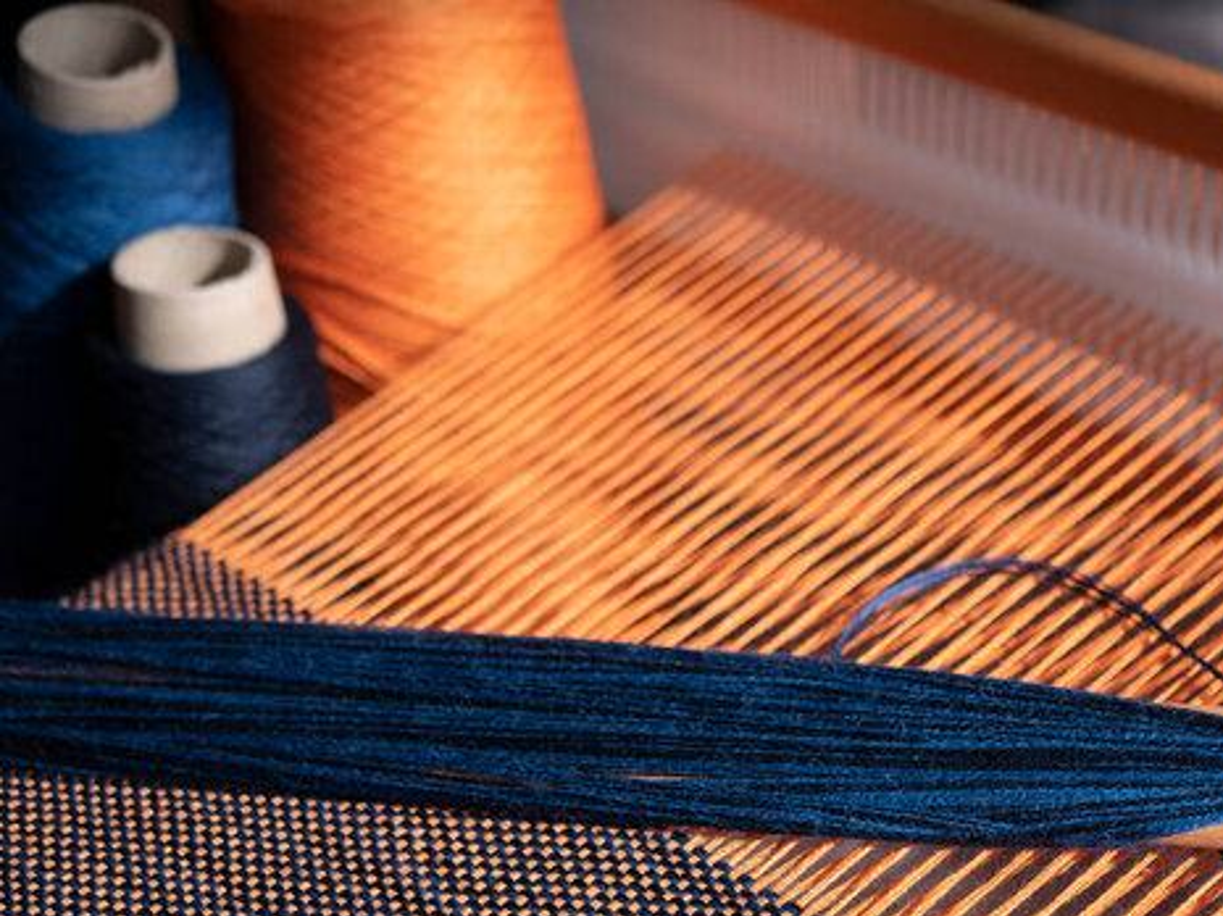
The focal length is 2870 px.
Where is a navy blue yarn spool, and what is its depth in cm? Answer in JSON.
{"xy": [201, 427], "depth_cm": 76.8}
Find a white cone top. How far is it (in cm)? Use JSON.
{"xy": [195, 298], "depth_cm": 75.0}
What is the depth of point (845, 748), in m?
0.59
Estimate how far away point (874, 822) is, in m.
0.58
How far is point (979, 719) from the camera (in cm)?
59.3
